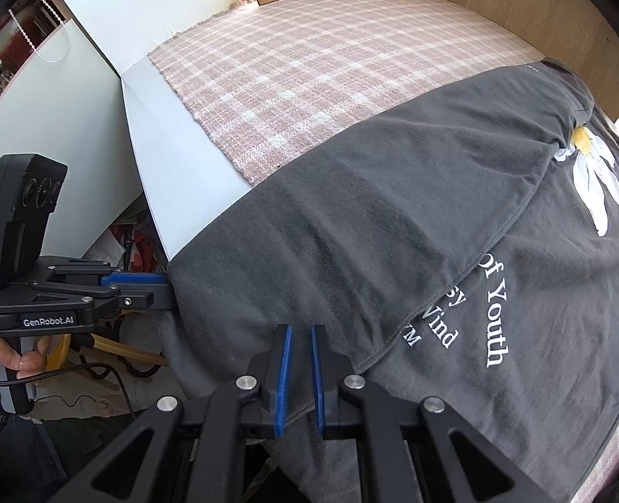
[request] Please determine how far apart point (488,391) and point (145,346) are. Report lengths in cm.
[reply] Roughly 120.7 cm.
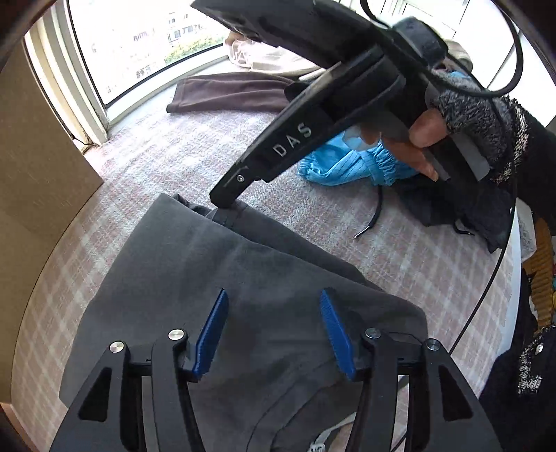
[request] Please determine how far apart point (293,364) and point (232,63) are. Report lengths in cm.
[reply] Roughly 43.4 cm.
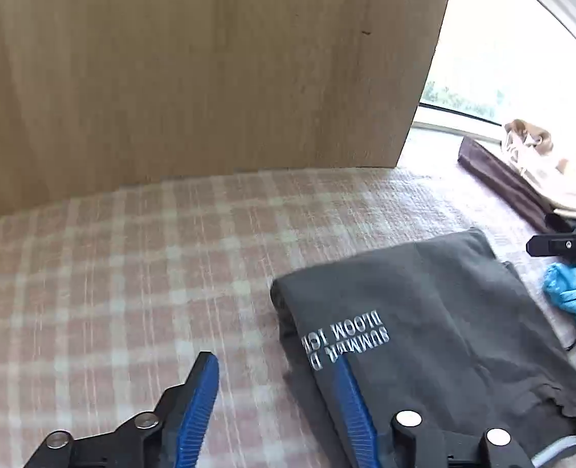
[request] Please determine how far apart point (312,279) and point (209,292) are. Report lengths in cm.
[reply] Roughly 7.4 cm.
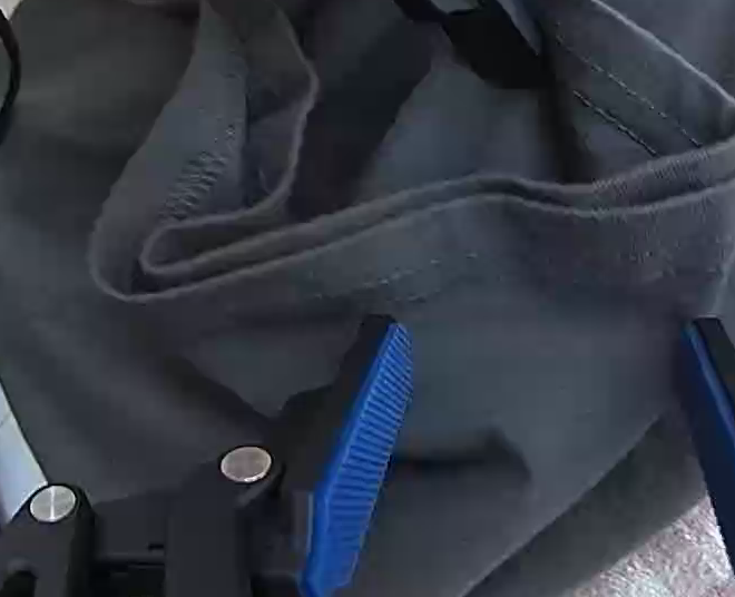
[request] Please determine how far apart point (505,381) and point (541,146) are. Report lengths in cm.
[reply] Roughly 4.6 cm.
